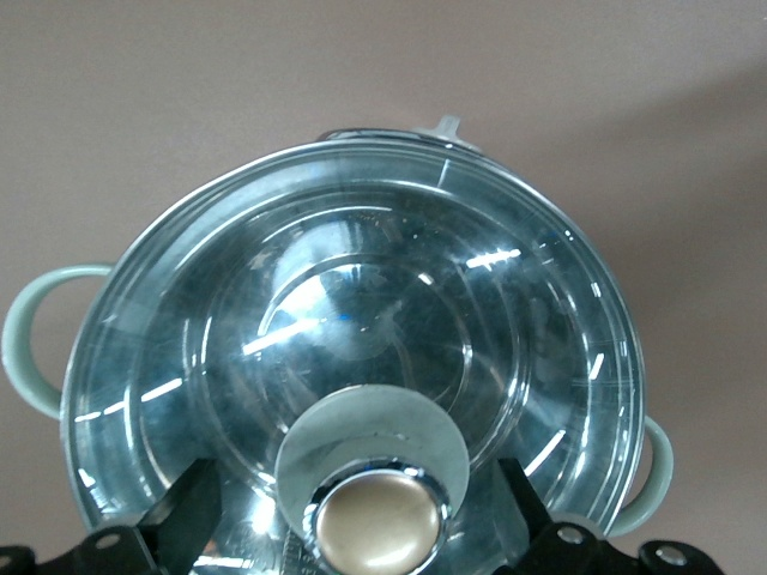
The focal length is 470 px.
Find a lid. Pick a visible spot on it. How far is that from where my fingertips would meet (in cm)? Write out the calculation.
Where the fingertips would meet: pixel (358, 468), depth ≈ 16.4 cm
Lid: pixel (355, 258), depth ≈ 25.4 cm
Ahead = object depth − fingertip depth = 25.4 − 16.4 = 9.0 cm
Right of the fingertips ≈ -0.7 cm
Down from the fingertips ≈ -8.1 cm
Total distance = √(ahead² + right² + down²) = √(9.0² + (-0.7)² + (-8.1)²) = 12.1 cm
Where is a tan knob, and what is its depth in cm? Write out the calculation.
Pixel: (376, 527)
Edges: (316, 523), (440, 523)
Apparent size = 440 − 316 = 124 px
Real size ≈ 3.7 cm
Depth = focal length × real size / apparent size = 470 × 3.7 / 124 = 14.0 cm
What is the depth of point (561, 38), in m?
0.311
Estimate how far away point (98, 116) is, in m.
0.291
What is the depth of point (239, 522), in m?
0.229
